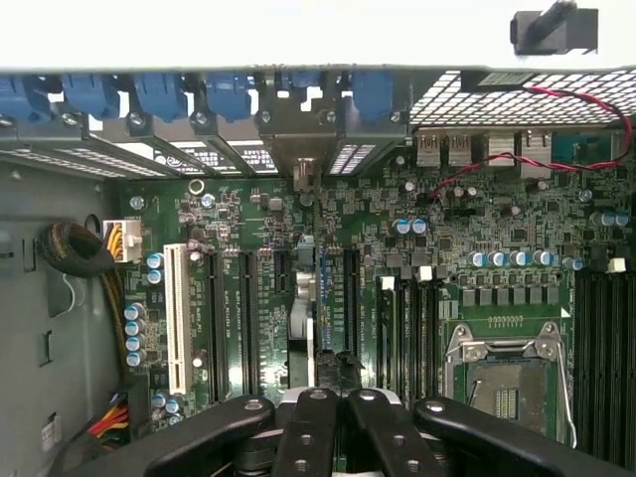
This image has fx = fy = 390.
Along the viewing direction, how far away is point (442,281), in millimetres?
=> 228mm.
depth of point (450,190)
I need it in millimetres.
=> 231mm.
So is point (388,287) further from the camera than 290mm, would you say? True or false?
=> False.
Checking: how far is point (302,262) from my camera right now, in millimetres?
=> 173mm.
